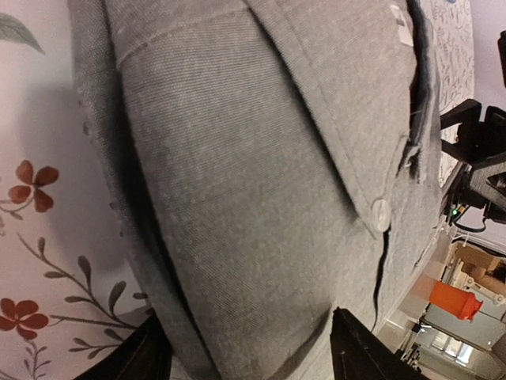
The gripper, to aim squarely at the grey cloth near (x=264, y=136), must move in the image up.
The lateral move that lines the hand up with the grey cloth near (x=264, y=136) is 3 millimetres right.
